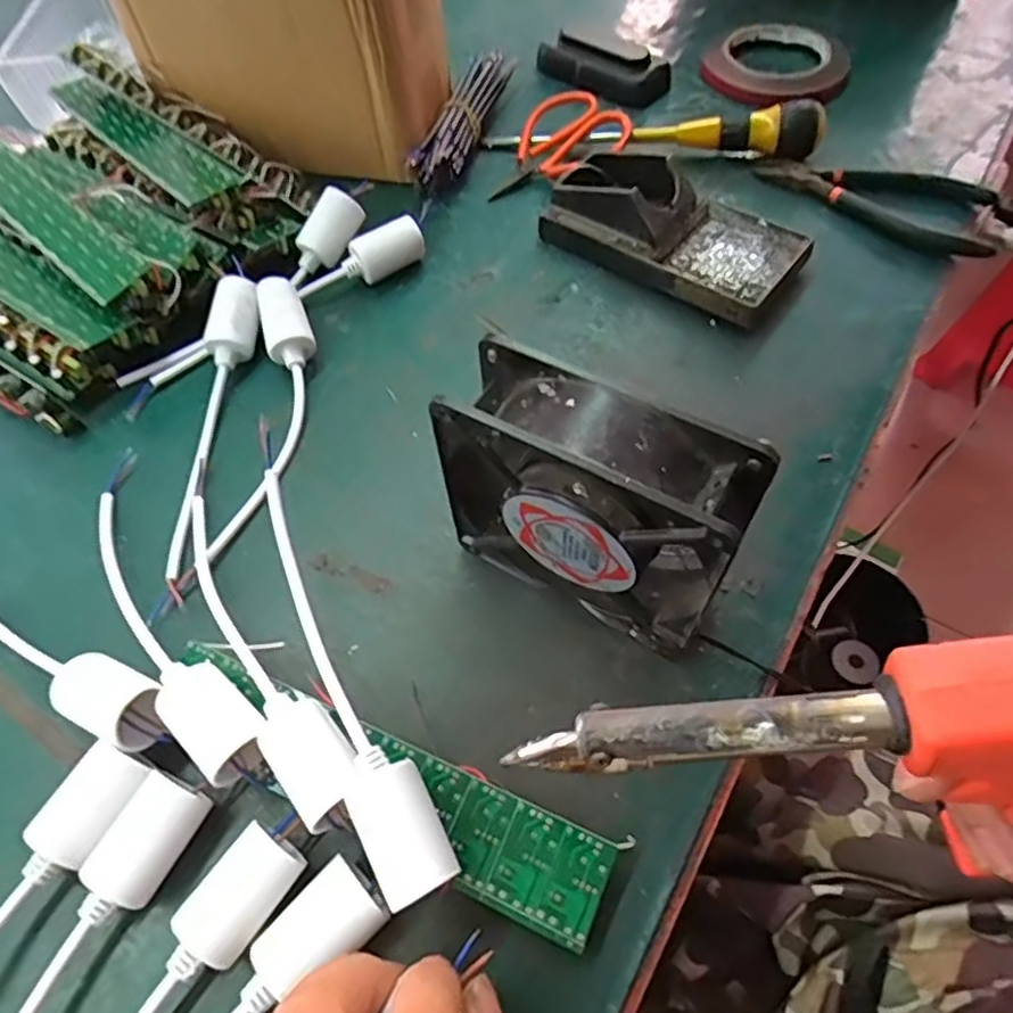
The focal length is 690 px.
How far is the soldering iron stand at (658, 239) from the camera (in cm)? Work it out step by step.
Edges: (554, 181), (786, 285)
Real span ~ 16.1 cm
Apparent span = sqrt((786 - 554)**2 + (285 - 181)**2) = 254 px
Depth = focal length * real span / apparent span = 690 * 16.1 / 254 = 43.7 cm
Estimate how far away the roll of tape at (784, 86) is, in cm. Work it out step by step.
Edges: (700, 64), (851, 64)
Real span ~ 11.8 cm
Apparent span = 851 - 700 = 151 px
Depth = focal length * real span / apparent span = 690 * 11.8 / 151 = 53.9 cm
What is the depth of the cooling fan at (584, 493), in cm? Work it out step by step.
Edges: (429, 412), (735, 559)
Real span ~ 14.3 cm
Apparent span = sqrt((735 - 429)**2 + (559 - 412)**2) = 339 px
Depth = focal length * real span / apparent span = 690 * 14.3 / 339 = 29.1 cm
